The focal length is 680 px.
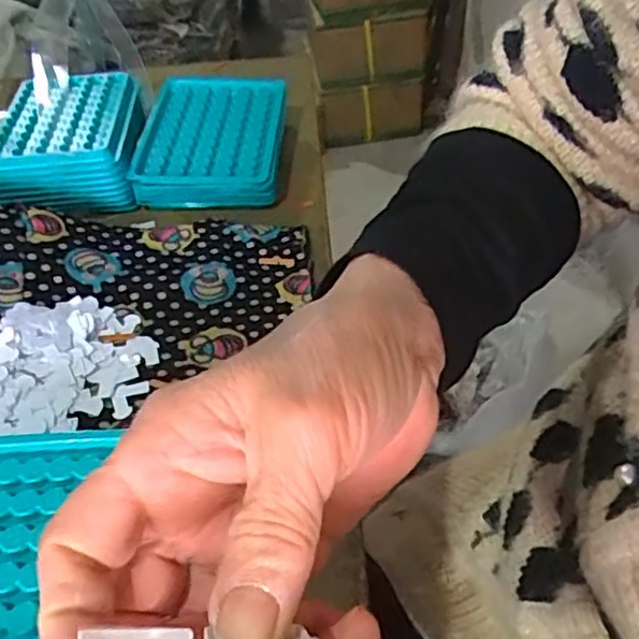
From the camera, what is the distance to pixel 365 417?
6.89 inches

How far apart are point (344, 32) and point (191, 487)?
176.4cm

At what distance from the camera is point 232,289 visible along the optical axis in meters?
0.394

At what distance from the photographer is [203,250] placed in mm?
415

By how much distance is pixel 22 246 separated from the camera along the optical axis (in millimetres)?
395

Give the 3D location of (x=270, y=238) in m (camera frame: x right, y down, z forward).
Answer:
(-0.032, -0.051, 0.427)

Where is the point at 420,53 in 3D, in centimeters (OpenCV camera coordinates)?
(27.2, -72.4, 186.8)

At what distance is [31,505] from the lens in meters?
0.273

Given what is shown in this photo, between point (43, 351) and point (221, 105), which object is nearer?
point (43, 351)

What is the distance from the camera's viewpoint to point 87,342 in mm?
360

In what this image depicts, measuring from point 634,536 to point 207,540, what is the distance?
0.403 ft

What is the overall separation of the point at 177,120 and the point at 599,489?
390mm

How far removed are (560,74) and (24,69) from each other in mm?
1543

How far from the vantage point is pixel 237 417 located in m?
0.182

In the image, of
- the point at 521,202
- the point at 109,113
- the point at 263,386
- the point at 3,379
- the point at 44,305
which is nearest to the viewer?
the point at 263,386

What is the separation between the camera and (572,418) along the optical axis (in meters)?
0.358

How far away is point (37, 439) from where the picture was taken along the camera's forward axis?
295 mm

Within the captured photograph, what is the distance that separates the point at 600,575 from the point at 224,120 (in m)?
0.397

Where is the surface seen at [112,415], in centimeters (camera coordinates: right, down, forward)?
(-10.2, 4.7, 33.0)

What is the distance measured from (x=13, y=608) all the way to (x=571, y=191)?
289mm

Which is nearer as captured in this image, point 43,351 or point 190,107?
point 43,351

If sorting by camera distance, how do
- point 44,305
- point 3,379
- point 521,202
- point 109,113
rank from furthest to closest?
point 109,113 > point 44,305 > point 3,379 > point 521,202

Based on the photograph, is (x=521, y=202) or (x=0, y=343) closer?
(x=521, y=202)
